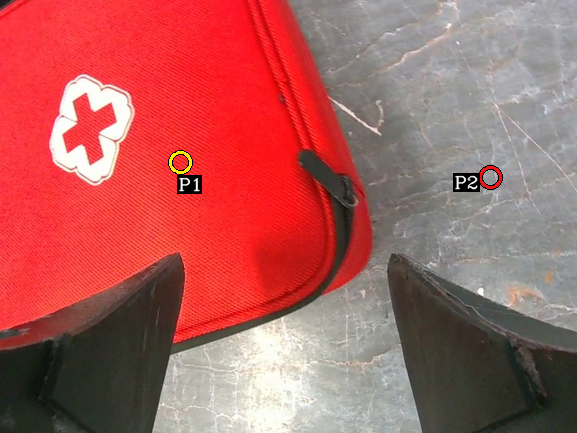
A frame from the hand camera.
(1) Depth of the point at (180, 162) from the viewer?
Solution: 19.8cm.
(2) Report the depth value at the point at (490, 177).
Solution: 24.6cm.
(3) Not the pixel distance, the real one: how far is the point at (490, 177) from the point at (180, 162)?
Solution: 18.9cm.
